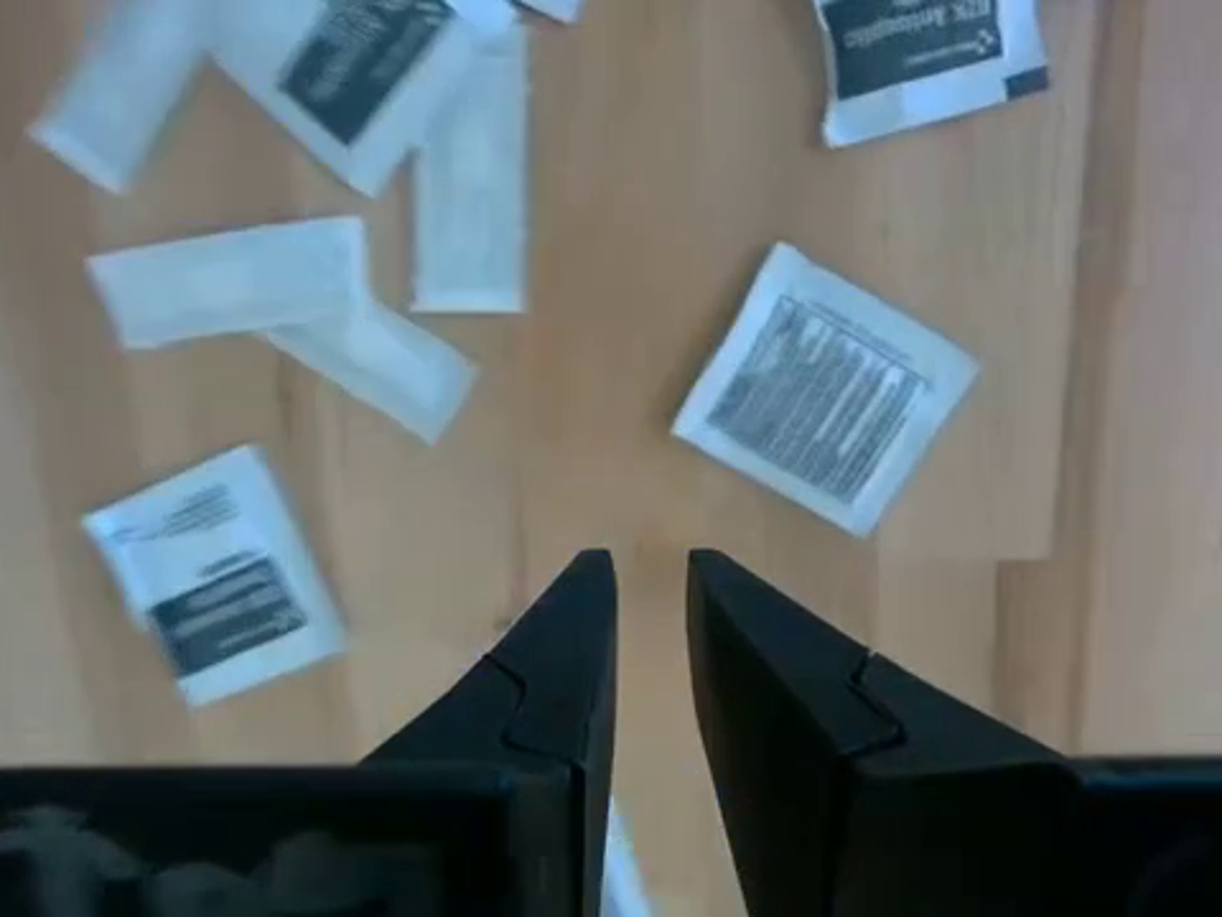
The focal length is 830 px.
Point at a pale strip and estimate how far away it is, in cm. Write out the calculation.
Location: (263, 278)
Edges: (107, 304), (365, 261)
Apparent size = √((365 − 107)² + (304 − 261)²) = 262 px
Real size ≈ 6.1 cm
Distance = focal length × real size / apparent size = 830 × 6.1 / 262 = 19.3 cm
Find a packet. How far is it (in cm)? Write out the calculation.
Location: (828, 393)
Edges: (728, 338), (923, 454)
Apparent size = √((923 − 728)² + (454 − 338)²) = 227 px
Real size ≈ 5.5 cm
Distance = focal length × real size / apparent size = 830 × 5.5 / 227 = 20.1 cm
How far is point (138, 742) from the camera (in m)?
0.21
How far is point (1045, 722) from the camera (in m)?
0.21
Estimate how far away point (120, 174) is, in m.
0.18
